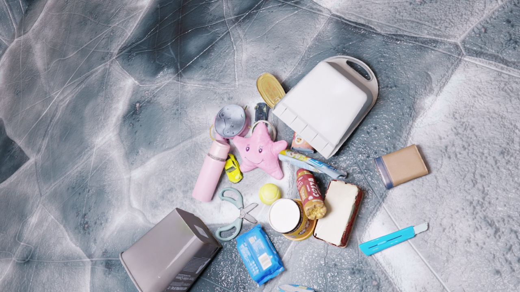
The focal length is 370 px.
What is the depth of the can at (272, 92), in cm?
121.3
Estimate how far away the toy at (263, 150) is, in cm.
115.1
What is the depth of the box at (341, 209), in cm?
99.4
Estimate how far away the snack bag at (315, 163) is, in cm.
104.8
